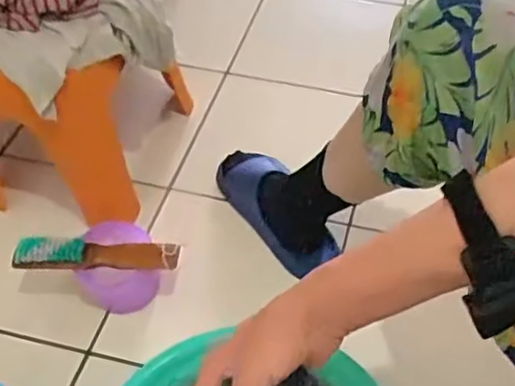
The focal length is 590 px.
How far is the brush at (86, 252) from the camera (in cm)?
78.5
